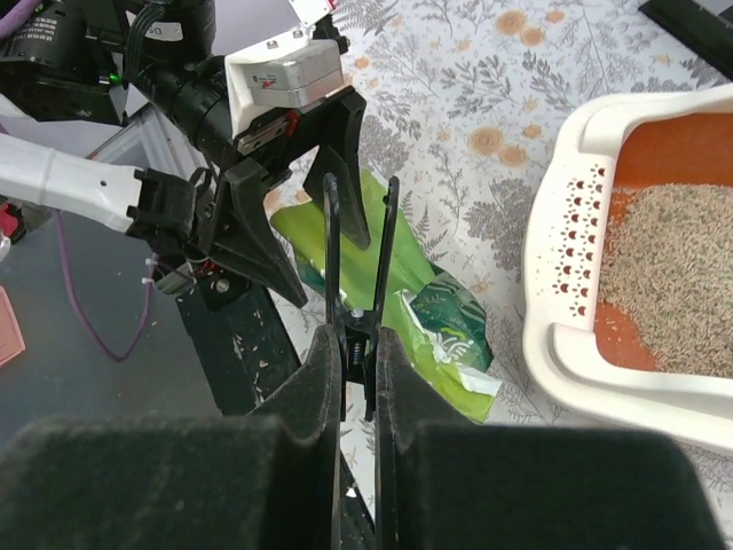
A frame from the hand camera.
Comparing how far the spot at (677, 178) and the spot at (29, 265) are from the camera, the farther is the spot at (29, 265).
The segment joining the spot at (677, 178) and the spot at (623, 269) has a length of 10.8 centimeters.
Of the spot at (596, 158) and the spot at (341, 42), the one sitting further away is the spot at (596, 158).
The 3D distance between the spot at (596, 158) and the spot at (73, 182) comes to 51.6 centimeters.
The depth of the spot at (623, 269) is 45.4 centimeters.
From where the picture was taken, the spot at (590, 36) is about 55.7 centimeters away.
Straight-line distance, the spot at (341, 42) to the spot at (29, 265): 76.6 centimeters.
